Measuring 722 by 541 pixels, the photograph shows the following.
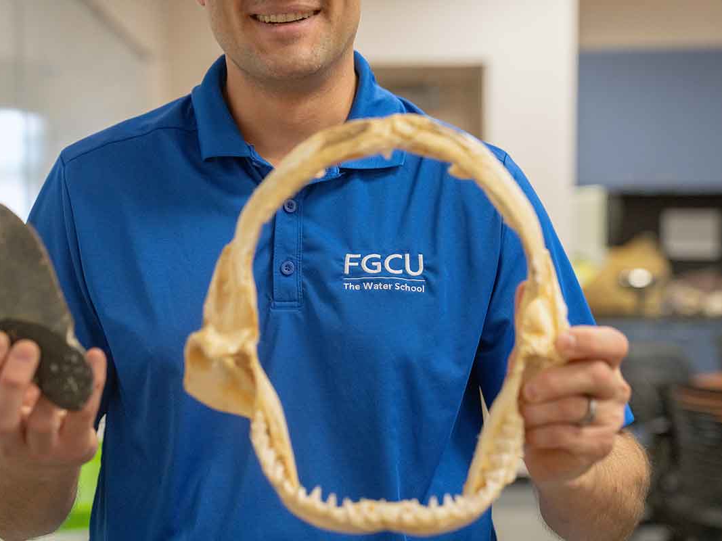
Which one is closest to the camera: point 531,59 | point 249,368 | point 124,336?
point 249,368

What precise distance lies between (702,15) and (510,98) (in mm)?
2278

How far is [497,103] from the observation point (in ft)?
13.6

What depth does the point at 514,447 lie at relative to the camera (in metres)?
0.82

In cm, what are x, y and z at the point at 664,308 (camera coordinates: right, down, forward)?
(184, 23, 514)

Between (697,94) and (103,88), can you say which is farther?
(697,94)

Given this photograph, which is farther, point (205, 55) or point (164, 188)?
point (205, 55)

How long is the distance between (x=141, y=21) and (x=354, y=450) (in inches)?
118

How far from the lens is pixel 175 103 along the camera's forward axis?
1.28 m

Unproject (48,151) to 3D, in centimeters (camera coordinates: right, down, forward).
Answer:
(-102, -39, 273)

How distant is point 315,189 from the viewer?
115 cm

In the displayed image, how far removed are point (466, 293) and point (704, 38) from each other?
520 centimetres

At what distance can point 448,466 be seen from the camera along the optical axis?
1.16m

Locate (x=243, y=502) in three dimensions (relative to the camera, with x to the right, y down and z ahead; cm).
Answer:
(-15, 30, 108)

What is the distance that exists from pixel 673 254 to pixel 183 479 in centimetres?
570

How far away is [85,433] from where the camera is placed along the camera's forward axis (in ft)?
2.74

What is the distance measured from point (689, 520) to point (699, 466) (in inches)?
8.1

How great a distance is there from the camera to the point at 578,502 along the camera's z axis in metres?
1.06

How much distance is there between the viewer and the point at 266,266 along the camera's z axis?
112cm

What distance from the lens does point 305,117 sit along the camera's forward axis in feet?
3.93

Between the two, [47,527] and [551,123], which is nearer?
[47,527]

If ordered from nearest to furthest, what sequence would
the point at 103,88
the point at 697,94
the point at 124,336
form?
the point at 124,336
the point at 103,88
the point at 697,94

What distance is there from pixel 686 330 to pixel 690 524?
5.69 feet
